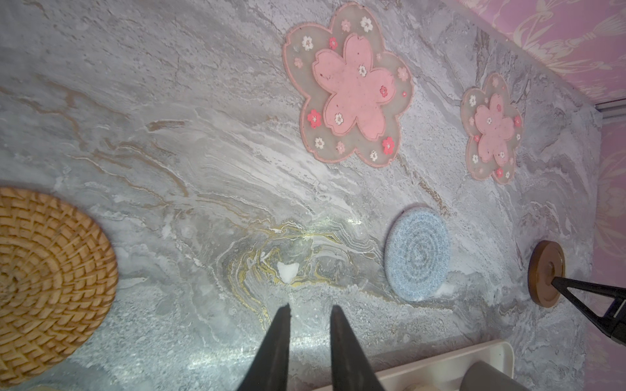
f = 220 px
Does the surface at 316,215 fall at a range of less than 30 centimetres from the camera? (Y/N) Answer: Y
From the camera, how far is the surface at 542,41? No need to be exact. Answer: 37 centimetres
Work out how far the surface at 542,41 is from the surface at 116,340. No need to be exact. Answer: 66 centimetres
